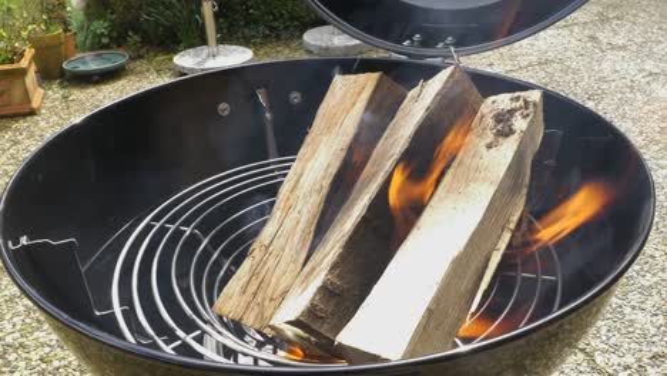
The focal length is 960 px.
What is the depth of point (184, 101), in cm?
95.8
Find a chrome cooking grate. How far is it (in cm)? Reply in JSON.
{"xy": [213, 255], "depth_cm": 93.0}
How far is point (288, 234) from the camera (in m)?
0.860
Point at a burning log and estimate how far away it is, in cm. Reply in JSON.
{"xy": [371, 212], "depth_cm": 79.8}
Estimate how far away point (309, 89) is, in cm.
100.6
